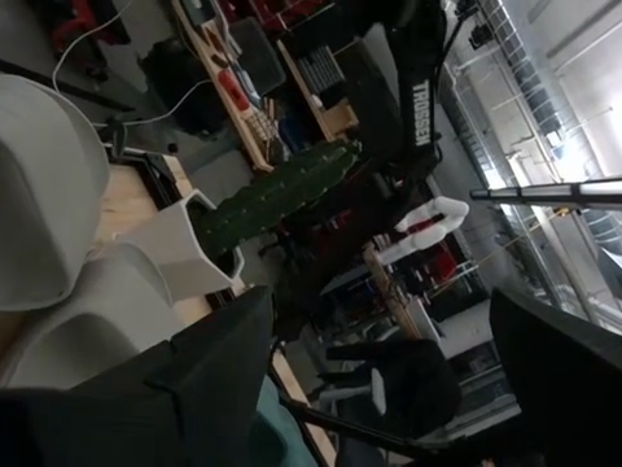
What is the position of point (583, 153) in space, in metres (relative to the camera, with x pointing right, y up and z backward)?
(2.487, 0.728, -3.624)

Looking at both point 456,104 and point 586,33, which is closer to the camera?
point 586,33

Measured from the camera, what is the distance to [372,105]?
5.00 m

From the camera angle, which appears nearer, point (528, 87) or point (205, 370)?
point (205, 370)

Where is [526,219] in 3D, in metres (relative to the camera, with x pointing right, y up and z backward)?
(2.613, 0.165, -4.876)

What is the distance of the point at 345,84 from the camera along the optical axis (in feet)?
16.53

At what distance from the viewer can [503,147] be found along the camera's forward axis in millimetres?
4523

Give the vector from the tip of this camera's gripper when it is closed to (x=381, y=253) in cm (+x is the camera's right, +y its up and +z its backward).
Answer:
(44.3, -11.0, -258.9)

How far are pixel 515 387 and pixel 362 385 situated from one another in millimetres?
2200

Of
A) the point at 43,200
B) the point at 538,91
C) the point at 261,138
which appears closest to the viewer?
the point at 43,200

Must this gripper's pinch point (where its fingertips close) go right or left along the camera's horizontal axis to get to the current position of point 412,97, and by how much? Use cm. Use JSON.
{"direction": "right", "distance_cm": 10.6}

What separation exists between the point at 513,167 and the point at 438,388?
3.21 meters

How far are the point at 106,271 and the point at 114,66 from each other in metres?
3.22

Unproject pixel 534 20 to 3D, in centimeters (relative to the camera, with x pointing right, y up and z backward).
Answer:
(208.5, 199.0, -374.7)

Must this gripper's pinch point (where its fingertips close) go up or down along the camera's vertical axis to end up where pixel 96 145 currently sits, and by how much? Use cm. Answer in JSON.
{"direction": "up", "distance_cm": 7.5}

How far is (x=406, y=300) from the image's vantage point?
8.530 ft

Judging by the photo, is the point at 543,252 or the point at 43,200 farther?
the point at 543,252

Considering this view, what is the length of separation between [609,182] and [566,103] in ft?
5.08

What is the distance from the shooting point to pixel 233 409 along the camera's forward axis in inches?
3.17

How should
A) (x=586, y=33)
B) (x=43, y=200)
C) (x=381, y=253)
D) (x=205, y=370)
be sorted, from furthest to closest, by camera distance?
(x=586, y=33), (x=381, y=253), (x=43, y=200), (x=205, y=370)

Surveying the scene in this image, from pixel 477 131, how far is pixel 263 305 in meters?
5.20

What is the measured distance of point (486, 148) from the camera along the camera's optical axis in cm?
476.0

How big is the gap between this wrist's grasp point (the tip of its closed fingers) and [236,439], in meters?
0.05

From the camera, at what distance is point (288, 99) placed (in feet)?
16.50

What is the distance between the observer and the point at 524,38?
362.2 cm

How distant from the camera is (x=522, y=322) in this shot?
8.6 centimetres

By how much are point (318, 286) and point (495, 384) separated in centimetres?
470.8
